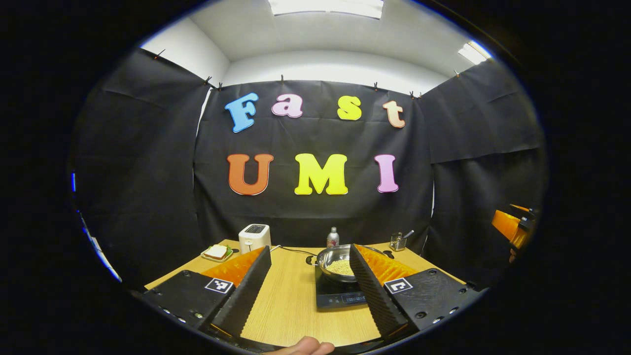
In this picture, how far from the camera is the steel pot (cm)? No need to be exact. Spell it out. Write "N/A" for anything that's not in the picture.

Fifty-one centimetres.

Does the photo show a sandwich plate? Return a boolean.

True

In the actual world, the spot at pixel x=292, y=154 is how far from the spot at pixel x=344, y=139 (cm)? No need to be exact. Spell it out.

Thirty-eight centimetres.

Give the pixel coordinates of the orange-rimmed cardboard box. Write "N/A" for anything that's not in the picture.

N/A

Is a white toaster in the frame? Return a boolean.

True

Where along the depth axis is the spot at pixel x=437, y=187, counting from the camera (cm)? No need to be exact. Spell it out.

Ninety-three centimetres.

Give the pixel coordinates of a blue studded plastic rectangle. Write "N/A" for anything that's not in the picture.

N/A

